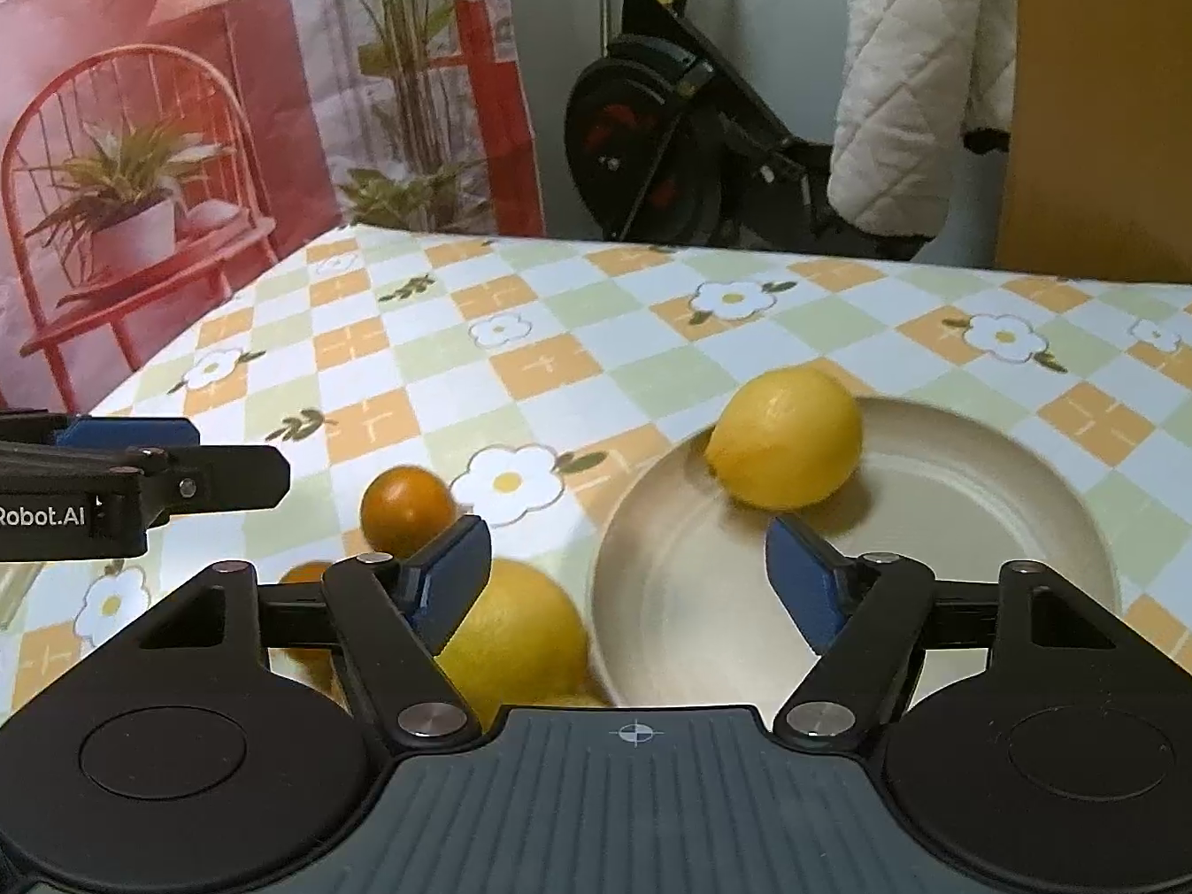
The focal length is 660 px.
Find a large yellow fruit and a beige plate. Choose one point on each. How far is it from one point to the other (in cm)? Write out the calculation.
Large yellow fruit: pixel (788, 437), depth ≈ 24.1 cm
Beige plate: pixel (690, 625), depth ≈ 22.9 cm
Difference in the image plane ≈ 7.7 cm
Depth difference = 24.1 - 22.9 = 1.2 cm
Distance = √(difference in the image plane² + depth difference²) = √(7.7² + 1.2²) = 7.8 cm
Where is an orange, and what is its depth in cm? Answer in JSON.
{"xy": [404, 509], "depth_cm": 24.8}
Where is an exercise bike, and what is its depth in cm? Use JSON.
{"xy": [675, 150], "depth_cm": 123.1}
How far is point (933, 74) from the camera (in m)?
0.63
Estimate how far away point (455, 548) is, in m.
0.11
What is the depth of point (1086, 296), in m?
0.39
